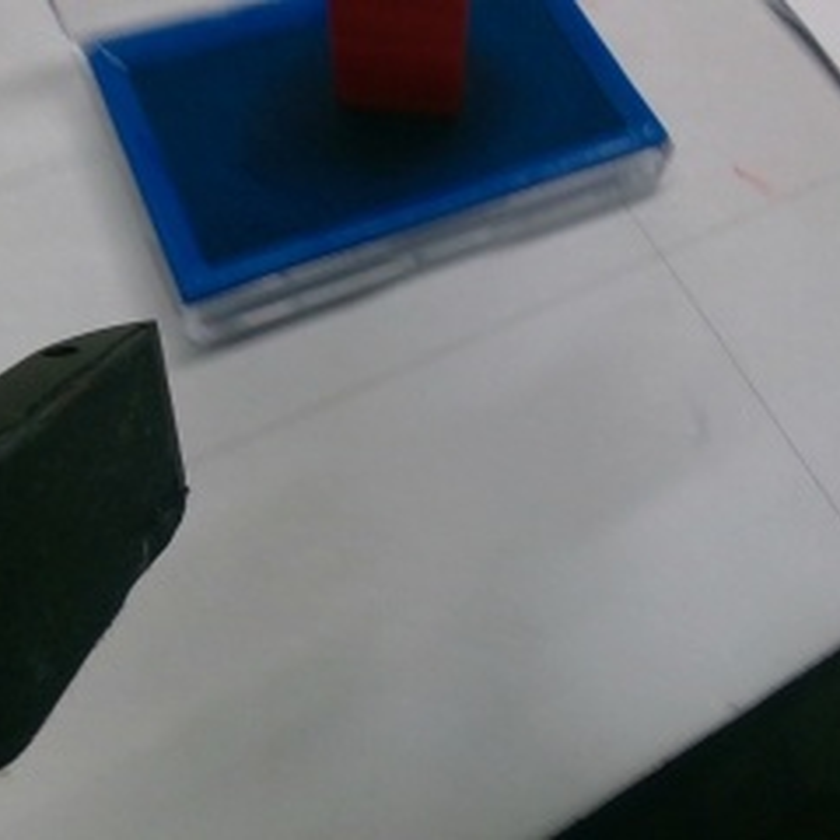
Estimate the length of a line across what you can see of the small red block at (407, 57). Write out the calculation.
Real size ≈ 3.2 cm
Opposite edges: (334, 57), (463, 57)
Apparent size = 463 - 334 = 129 px
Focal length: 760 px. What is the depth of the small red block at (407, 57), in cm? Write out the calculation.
Distance = focal length × real size / apparent size = 760 × 3.2 / 129 = 18.9 cm
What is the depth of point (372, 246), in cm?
18.4
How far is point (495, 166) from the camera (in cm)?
19.6
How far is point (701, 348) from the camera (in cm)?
20.0
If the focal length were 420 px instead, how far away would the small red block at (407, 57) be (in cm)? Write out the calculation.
Distance = focal length × real size / apparent size = 420 × 3.2 / 129 = 10.4 cm
